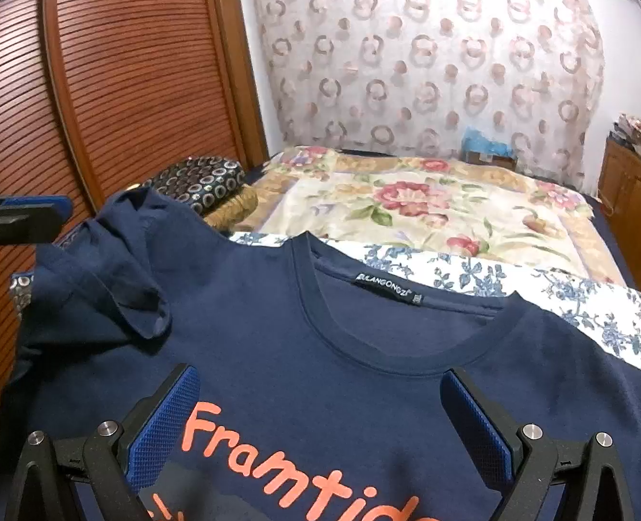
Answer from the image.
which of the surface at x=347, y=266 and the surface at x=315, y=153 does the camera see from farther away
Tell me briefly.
I'd go with the surface at x=315, y=153.

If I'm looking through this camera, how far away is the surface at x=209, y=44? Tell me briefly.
885 millimetres, roughly.

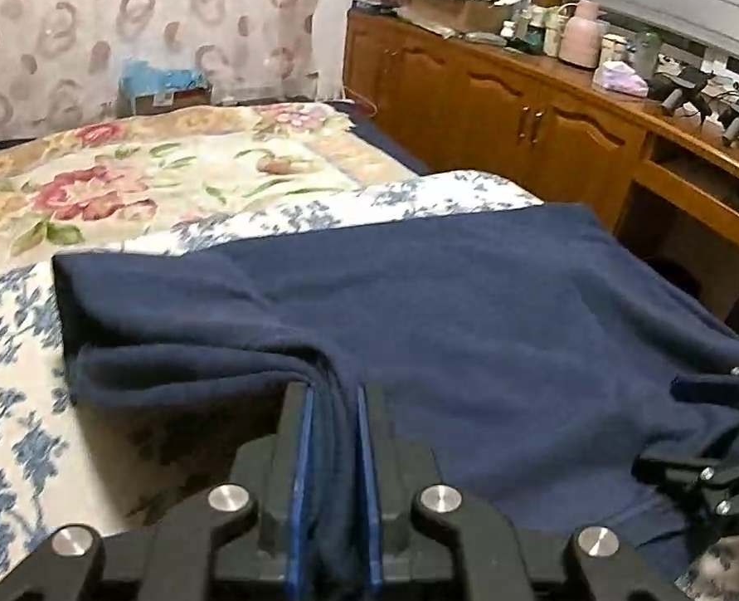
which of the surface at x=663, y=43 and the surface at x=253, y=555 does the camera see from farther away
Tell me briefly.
I'd go with the surface at x=663, y=43.

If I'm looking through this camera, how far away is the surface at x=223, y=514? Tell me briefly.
72 millimetres, roughly.

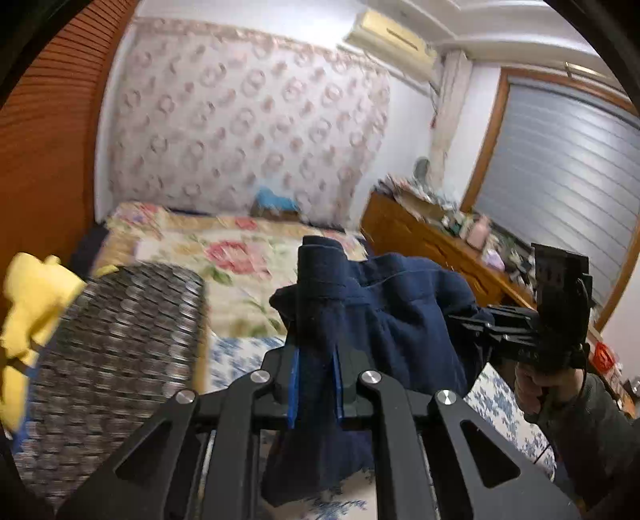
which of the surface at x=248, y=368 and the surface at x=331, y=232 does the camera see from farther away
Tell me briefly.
I'd go with the surface at x=331, y=232.

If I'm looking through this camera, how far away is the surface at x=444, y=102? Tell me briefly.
1619 millimetres, roughly.

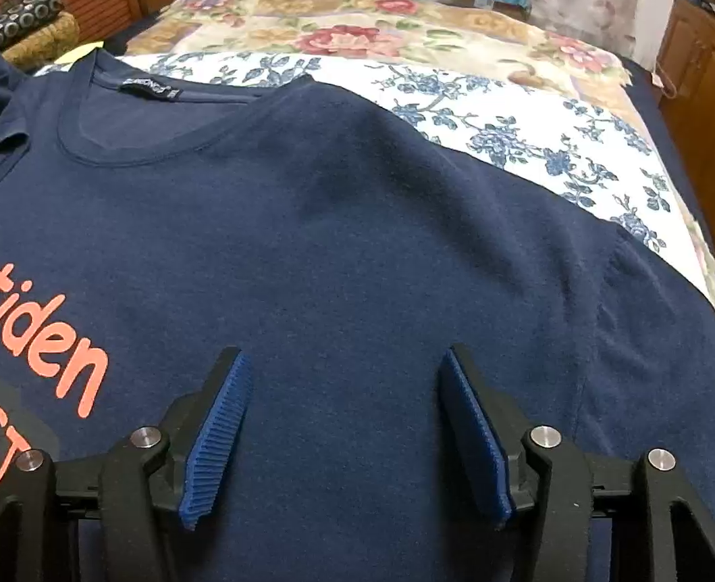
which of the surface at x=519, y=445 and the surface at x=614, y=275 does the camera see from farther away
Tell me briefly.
I'd go with the surface at x=614, y=275.

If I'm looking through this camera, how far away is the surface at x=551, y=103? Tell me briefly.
219 millimetres, roughly.

